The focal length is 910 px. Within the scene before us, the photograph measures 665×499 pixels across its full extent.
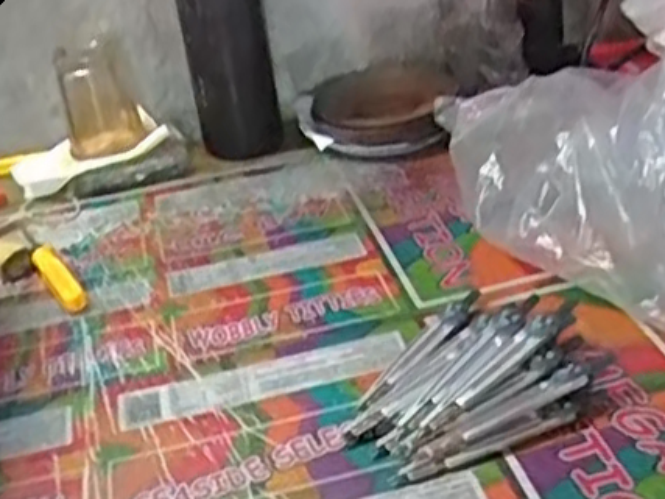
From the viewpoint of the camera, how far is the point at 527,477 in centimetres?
40.1

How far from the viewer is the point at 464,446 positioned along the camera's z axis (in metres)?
0.414

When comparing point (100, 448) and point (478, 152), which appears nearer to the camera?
point (100, 448)

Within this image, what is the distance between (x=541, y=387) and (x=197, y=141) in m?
0.419

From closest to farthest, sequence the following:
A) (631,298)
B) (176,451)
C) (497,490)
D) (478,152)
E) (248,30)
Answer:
(497,490), (176,451), (631,298), (478,152), (248,30)

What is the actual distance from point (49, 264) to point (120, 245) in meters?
0.056

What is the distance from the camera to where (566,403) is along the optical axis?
43.0 cm

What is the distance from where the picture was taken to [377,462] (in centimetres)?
41.8

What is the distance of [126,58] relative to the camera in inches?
29.50

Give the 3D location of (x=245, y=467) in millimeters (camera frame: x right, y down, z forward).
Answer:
(-41, 102, 428)

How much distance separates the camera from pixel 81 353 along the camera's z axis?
52.5cm

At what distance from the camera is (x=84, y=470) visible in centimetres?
43.7

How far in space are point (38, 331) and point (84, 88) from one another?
23.2 centimetres

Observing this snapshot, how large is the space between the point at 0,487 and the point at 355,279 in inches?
9.19

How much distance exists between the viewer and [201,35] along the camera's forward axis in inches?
27.26

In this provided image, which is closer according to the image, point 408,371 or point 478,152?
point 408,371

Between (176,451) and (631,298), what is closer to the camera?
(176,451)

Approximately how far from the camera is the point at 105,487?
0.426 m

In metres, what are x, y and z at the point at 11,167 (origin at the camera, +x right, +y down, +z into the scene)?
(-0.263, -0.067, 0.750)

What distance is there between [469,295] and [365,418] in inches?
4.62

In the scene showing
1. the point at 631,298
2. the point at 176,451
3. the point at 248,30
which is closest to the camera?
the point at 176,451

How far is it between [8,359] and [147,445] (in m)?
0.128

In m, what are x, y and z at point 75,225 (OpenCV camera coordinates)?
(-0.188, -0.018, 0.668)
